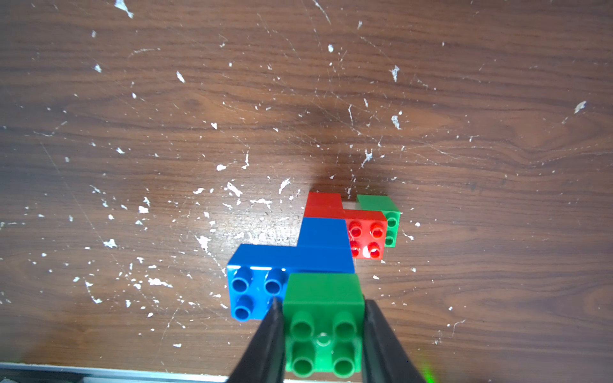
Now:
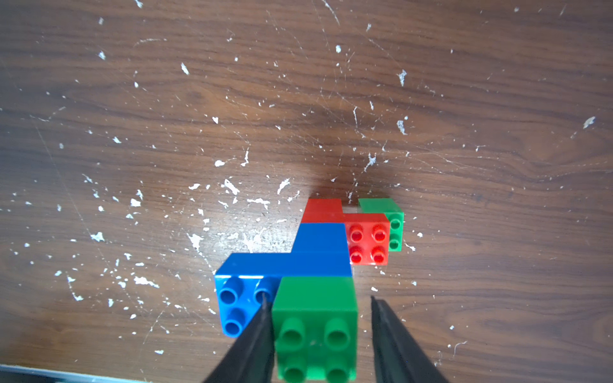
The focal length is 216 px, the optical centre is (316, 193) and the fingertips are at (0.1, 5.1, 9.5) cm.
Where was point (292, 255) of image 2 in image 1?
[297, 248]
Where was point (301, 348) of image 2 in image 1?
[310, 340]
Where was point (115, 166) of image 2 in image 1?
[120, 175]
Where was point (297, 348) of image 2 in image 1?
[306, 339]
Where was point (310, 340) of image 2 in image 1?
[319, 331]
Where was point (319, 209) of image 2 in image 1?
[320, 204]
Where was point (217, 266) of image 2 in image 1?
[226, 263]
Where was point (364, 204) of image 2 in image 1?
[362, 200]
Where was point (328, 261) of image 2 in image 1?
[331, 255]
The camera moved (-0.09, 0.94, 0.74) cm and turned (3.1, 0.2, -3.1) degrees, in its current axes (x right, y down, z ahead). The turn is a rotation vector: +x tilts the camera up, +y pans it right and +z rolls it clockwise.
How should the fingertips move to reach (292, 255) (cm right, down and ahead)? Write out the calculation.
Same point in image 1: (297, 248)
Lens distortion: small
Without the rotation = (297, 248) rotated by (-3.1, -0.2, 3.1) degrees = (293, 259)
Shift in y = 259 - 255 = 4 px, too small to triangulate
Depth ~ 10.8 cm
Right of the camera ~ -1.2 cm
Down from the camera ~ 2.9 cm
Offset = (right, down, depth) - fingertips = (-1.2, 2.9, 10.8) - (0.1, 5.1, 9.5) = (-1.3, -2.2, 1.3) cm
Between the fingers? no
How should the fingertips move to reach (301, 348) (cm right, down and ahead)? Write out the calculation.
Same point in image 1: (310, 340)
Lens distortion: small
Without the rotation = (310, 340) rotated by (-3.1, -0.2, 3.1) degrees = (300, 357)
Shift in y = 357 - 348 = 9 px, too small to triangulate
Depth ~ 7.8 cm
Right of the camera ~ -0.6 cm
Down from the camera ~ 5.2 cm
Offset = (right, down, depth) - fingertips = (-0.6, 5.2, 7.8) - (0.1, 5.1, 9.5) = (-0.7, 0.1, -1.7) cm
Between the fingers? yes
